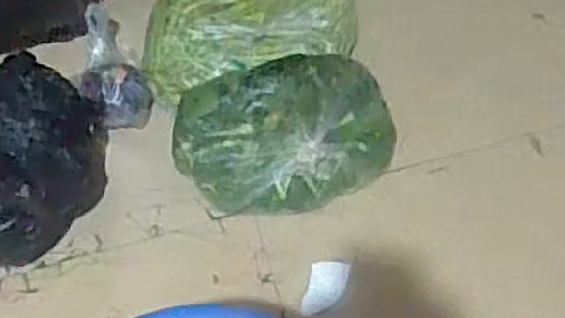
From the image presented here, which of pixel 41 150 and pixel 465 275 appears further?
pixel 465 275

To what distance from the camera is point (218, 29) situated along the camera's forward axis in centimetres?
164.2

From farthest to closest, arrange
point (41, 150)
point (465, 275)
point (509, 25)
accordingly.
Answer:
point (509, 25) > point (465, 275) > point (41, 150)

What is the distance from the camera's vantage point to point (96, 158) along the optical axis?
5.190ft

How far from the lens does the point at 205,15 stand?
1.656 meters

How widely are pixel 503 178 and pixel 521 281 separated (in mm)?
224

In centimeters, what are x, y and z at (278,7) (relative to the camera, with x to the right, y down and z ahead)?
(-0.9, -32.7, 166.4)

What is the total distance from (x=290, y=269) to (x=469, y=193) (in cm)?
41.5

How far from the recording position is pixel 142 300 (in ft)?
5.112

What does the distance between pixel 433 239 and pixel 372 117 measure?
0.289m

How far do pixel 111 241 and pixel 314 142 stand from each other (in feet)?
1.581

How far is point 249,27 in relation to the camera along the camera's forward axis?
1.649 meters

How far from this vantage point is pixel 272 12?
5.448 ft

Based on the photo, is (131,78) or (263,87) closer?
(263,87)

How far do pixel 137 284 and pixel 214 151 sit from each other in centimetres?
32.2

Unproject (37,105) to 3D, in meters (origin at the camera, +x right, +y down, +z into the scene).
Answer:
(-0.471, -0.102, 1.469)

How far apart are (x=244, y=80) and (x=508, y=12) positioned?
2.496 ft

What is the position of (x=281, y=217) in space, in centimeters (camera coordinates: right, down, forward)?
(-0.3, 12.4, 159.4)

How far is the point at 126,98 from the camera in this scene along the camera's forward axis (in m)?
1.656

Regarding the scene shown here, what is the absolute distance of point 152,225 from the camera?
163.6cm

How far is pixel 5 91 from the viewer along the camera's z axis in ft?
4.696

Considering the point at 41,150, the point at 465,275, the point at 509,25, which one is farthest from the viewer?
the point at 509,25
